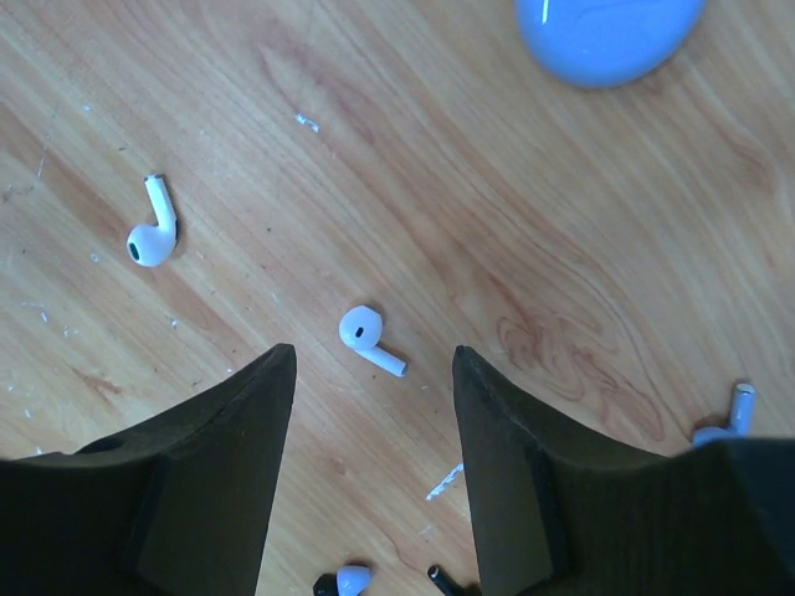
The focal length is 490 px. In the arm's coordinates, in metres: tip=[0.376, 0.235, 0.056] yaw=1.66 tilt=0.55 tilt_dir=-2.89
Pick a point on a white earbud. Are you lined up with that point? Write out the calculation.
White earbud: at (369, 337)
Where the gripper would land: (387, 313)
Offset right in the picture ≈ -0.006 m
Offset up in the picture ≈ -0.007 m
Picture right, in the arm's axes = (cos(yaw), sin(yaw)) = (cos(1.66), sin(1.66)) = (-0.089, 0.996)
Picture up, in the arm's axes = (-sin(yaw), cos(yaw)) = (-0.996, -0.089)
Move = offset right × picture right + offset up × picture up = -0.006 × (-0.089, 0.996) + (-0.007) × (-0.996, -0.089) = (0.008, -0.005) m
New position = tip + move = (0.376, 0.235) + (0.008, -0.005) = (0.384, 0.230) m
Length of the move = √(0.008² + (-0.005)²) = 0.009 m
Lined up (within 0.02 m)? 0.009 < 0.02, so yes
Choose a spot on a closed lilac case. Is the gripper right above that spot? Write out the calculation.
Closed lilac case: at (609, 32)
Where the gripper would land: (387, 313)
Offset right in the picture ≈ 0.063 m
Offset up in the picture ≈ 0.092 m
Picture right, in the arm's axes = (cos(yaw), sin(yaw)) = (cos(1.66), sin(1.66)) = (-0.089, 0.996)
Picture up, in the arm's axes = (-sin(yaw), cos(yaw)) = (-0.996, -0.089)
Move = offset right × picture right + offset up × picture up = 0.063 × (-0.089, 0.996) + 0.092 × (-0.996, -0.089) = (-0.097, 0.055) m
New position = tip + move = (0.376, 0.235) + (-0.097, 0.055) = (0.279, 0.290) m
Length of the move = √((-0.097)² + 0.055²) = 0.112 m
Lined up (within 0.02 m)? 0.112 ≥ 0.02, so no
